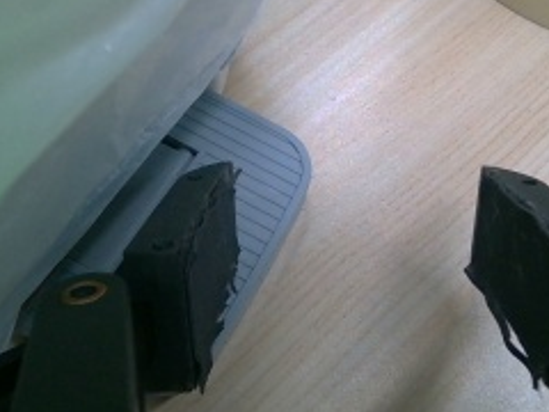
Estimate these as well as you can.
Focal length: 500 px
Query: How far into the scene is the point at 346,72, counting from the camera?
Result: I'd estimate 14.4cm.
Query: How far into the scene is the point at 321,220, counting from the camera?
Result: I'd estimate 12.4cm.
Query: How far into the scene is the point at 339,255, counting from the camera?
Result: I'd estimate 12.0cm.
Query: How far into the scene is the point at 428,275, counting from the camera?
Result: I'd estimate 11.6cm.
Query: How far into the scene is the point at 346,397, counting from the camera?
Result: I'd estimate 10.6cm.
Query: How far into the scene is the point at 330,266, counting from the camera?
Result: I'd estimate 11.9cm.
